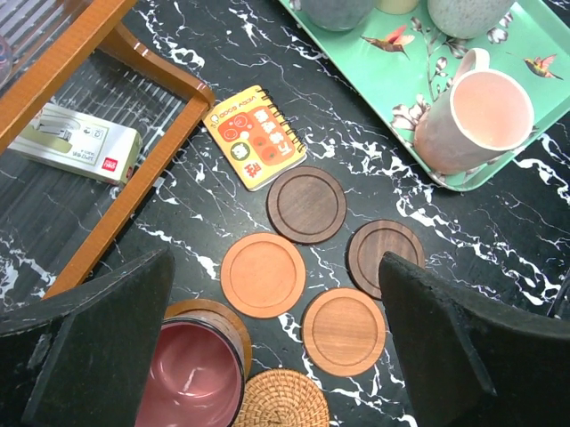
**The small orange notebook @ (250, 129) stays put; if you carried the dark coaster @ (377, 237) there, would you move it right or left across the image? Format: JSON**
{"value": "left"}

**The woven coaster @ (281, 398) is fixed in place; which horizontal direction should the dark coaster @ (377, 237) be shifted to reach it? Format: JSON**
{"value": "left"}

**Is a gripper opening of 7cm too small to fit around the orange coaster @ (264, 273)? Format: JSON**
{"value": true}

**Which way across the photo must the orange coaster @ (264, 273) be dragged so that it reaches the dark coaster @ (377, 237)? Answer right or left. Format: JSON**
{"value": "right"}

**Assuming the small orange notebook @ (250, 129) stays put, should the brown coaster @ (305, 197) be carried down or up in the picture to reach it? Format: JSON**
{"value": "up"}

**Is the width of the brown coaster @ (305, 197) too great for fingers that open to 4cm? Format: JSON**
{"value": true}

